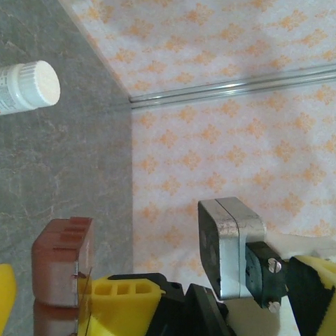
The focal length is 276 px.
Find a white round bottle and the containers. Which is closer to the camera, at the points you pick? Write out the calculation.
White round bottle: at (12, 87), depth ≈ 24.6 cm
Containers: at (63, 260), depth ≈ 11.0 cm
Compare the depths: 11.0 < 24.6
Answer: containers
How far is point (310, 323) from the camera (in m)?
0.079
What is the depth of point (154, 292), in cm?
16.3
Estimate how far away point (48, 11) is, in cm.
42.0
